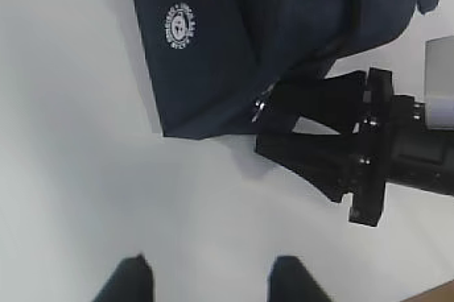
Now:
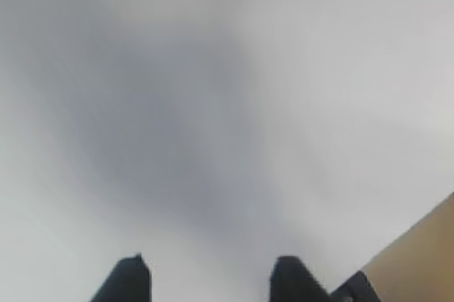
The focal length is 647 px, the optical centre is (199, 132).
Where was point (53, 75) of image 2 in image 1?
[44, 143]
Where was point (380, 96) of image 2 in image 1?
[292, 222]
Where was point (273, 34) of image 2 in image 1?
[214, 156]
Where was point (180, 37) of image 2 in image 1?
[143, 141]
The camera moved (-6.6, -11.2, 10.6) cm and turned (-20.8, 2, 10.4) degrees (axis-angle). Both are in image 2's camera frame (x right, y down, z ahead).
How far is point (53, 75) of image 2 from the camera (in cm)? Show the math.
In image 1: (44, 143)
Lens distortion: small
Corrected for the turn = (44, 143) rotated by (20.8, -2, -10.4) degrees = (-7, -68)
Parallax in y = -68 - 75 = -143 px
Pixels from centre = -68 - 132 = -200 px
Depth = (focal length × move down - pixels from centre × move ahead) / parallax = (647 × (-11.2) - (-200) × 10.6) / (-143) = (-7246.4 - (-2120)) / (-143) = -5126.4 / (-143) = 35.8 cm
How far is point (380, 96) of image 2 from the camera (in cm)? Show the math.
In image 1: (292, 222)
Lens distortion: small
Corrected for the turn = (292, 222) rotated by (20.8, -2, -10.4) degrees = (264, -31)
Parallax in y = -31 - 96 = -127 px
Pixels from centre = -31 - 132 = -163 px
Depth = (focal length × move down - pixels from centre × move ahead) / parallax = (647 × (-11.2) - (-163) × 10.6) / (-127) = (-7246.4 - (-1727.8)) / (-127) = -5518.6 / (-127) = 43.5 cm
